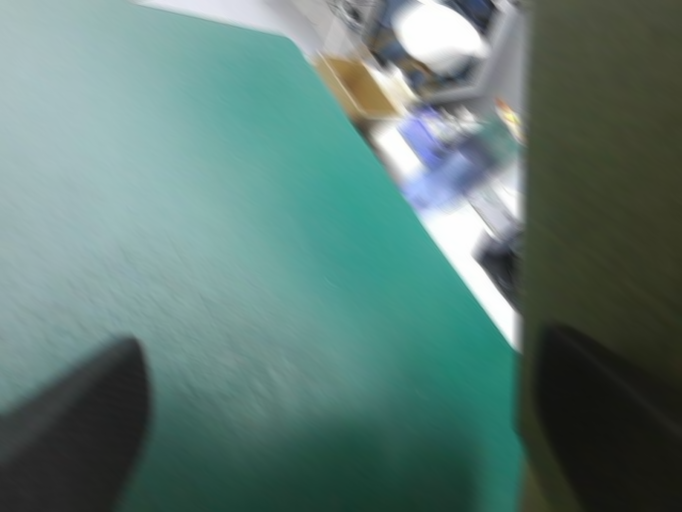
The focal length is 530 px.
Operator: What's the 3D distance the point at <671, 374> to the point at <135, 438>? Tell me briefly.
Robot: Looks like 105 mm.
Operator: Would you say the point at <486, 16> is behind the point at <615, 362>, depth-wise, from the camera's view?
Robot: yes
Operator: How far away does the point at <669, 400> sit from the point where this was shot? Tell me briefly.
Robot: Roughly 84 mm from the viewpoint.
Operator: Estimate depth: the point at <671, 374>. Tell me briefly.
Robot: Estimated at 95 mm.
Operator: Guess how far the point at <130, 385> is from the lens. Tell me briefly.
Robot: 110 mm.
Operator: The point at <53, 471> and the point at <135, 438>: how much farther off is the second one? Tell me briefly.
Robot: It's 28 mm deeper.
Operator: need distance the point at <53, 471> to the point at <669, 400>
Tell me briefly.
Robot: Best guess: 97 mm.
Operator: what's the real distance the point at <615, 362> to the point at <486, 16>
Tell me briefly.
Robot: They're about 1085 mm apart.
